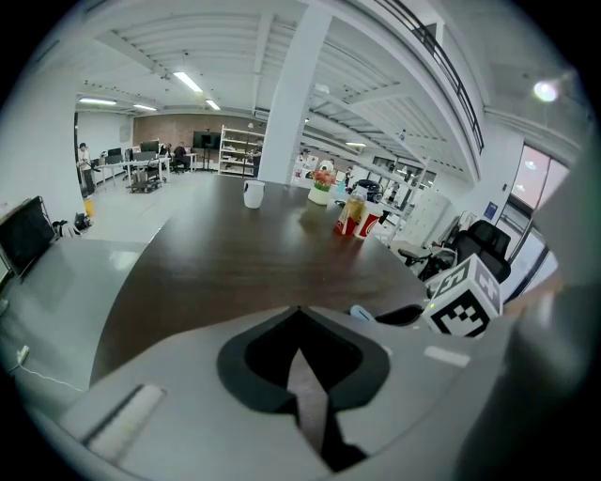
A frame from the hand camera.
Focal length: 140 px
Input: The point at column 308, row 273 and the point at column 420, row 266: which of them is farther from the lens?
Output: the point at column 420, row 266
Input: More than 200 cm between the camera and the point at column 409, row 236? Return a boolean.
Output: true
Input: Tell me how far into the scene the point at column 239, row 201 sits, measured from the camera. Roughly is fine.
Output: 53 cm
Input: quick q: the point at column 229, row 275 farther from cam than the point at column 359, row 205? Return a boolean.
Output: false
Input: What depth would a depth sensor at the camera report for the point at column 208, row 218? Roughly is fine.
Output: 38 cm
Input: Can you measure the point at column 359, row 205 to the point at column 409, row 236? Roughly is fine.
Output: 501 cm
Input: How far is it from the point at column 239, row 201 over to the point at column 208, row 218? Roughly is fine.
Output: 18 cm
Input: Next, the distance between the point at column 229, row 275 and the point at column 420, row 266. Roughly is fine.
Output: 103 cm
